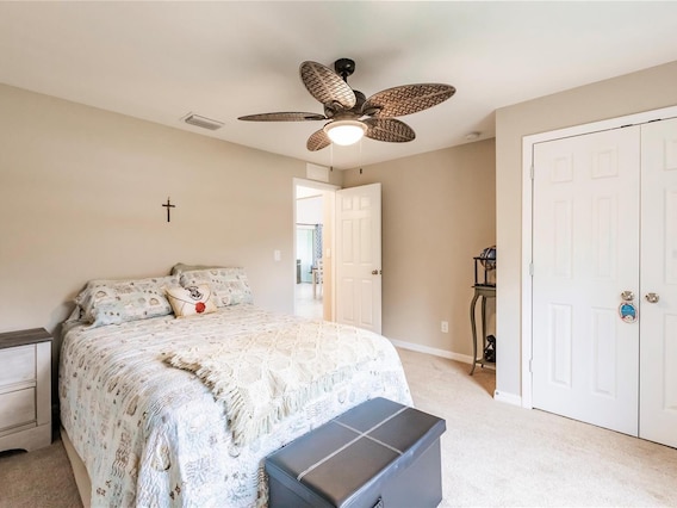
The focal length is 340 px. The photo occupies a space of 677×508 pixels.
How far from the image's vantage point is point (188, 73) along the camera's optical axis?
2.19 metres

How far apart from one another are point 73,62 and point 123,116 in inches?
31.6

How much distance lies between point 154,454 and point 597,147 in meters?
3.12

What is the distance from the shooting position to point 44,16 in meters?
1.65

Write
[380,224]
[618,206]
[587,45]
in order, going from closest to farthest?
[587,45]
[618,206]
[380,224]

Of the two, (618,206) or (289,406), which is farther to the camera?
(618,206)

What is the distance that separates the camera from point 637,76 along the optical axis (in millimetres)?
2270

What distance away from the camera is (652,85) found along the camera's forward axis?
2.23m

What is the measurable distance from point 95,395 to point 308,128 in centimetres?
259

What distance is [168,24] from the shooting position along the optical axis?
5.64 feet

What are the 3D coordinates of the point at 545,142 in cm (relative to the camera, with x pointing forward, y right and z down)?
(261, 159, -86)

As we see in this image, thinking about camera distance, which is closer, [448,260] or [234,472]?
[234,472]

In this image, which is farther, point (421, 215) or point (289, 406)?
point (421, 215)

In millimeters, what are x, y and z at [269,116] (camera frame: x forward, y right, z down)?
(2035, -417, -835)

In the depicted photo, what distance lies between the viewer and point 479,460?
80.1 inches

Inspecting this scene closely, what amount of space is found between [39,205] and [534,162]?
375 centimetres

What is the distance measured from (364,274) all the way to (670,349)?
116 inches

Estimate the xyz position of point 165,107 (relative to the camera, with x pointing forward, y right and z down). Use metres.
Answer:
(2.70, -1.41, -1.18)

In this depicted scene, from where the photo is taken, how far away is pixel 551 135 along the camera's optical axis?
2.58 m

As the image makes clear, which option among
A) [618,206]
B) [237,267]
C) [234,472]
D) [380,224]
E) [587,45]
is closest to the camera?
[234,472]

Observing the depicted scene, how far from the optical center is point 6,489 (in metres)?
1.78

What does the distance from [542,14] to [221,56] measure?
1.75 m

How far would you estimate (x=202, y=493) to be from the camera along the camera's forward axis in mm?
1203
